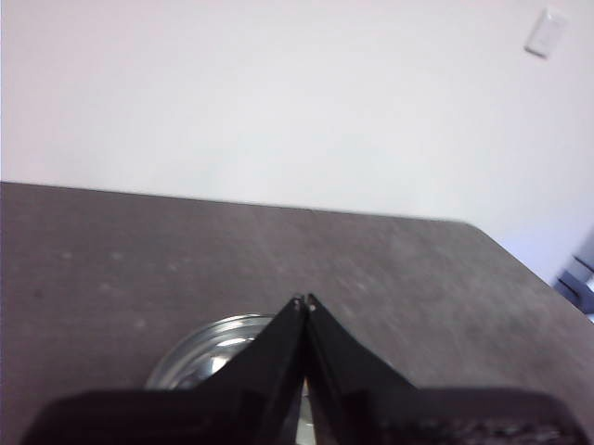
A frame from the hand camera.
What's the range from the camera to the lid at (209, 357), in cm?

36.8 cm

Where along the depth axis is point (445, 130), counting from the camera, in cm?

100.3 cm

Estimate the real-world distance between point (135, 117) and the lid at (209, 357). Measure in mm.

498 mm

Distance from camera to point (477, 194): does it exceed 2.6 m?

No

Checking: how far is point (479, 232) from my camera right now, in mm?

1156 mm

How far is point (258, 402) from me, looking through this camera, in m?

0.068 m

